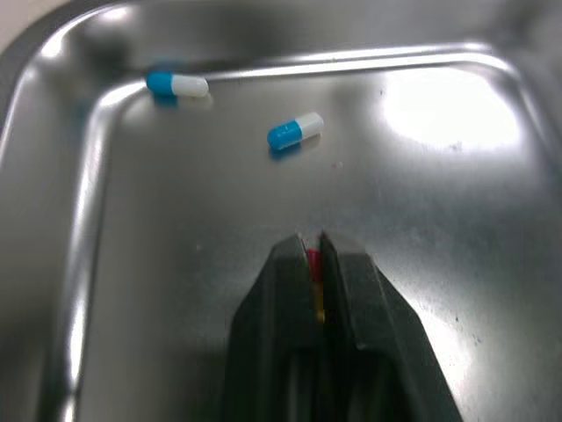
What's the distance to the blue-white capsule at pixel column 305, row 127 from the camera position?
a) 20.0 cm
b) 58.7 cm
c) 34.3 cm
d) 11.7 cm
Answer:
d
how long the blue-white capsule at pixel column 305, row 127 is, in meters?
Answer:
0.021 m.
